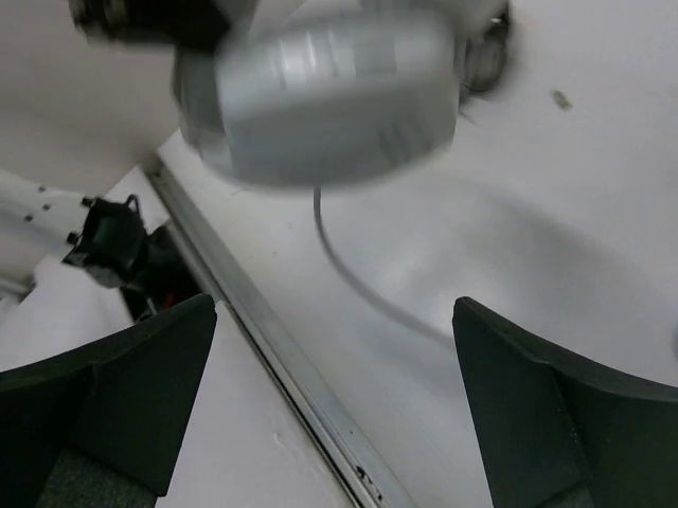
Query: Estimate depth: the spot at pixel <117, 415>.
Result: Somewhere near 0.09 metres.
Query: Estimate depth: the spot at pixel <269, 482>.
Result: Somewhere near 0.39 metres.
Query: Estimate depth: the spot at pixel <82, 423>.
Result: Somewhere near 0.08 metres.
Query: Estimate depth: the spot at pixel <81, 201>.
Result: Somewhere near 0.46 metres.
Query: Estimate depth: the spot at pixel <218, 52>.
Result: Somewhere near 0.29 metres.
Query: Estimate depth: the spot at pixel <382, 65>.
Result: Somewhere near 0.15 metres.
